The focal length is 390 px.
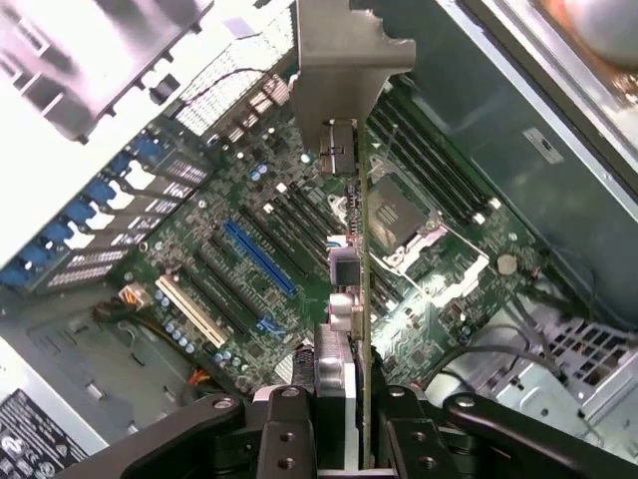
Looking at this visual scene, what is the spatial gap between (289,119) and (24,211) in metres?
0.229

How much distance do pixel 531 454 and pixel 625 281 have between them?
29.8 centimetres

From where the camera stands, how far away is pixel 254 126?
367mm

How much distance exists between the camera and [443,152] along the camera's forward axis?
370mm

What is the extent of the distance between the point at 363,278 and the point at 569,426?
0.288 metres

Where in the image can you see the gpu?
[350,200]

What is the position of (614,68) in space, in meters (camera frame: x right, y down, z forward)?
(0.301, -0.179, 0.395)

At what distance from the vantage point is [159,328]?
1.229 feet

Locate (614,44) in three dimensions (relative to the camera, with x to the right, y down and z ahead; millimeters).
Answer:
(290, -196, 381)

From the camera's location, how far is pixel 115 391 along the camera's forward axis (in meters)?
0.276

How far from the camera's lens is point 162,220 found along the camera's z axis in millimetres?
373

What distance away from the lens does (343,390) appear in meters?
0.111

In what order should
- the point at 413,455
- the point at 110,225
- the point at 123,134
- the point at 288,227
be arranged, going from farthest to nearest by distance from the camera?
the point at 288,227 → the point at 110,225 → the point at 123,134 → the point at 413,455

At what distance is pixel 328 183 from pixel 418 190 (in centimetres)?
8.6

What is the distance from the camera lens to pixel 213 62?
0.753 feet

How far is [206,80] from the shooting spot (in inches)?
9.74

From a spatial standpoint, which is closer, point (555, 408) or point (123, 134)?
point (123, 134)

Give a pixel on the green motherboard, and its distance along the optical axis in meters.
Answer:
[420,300], 0.377 meters
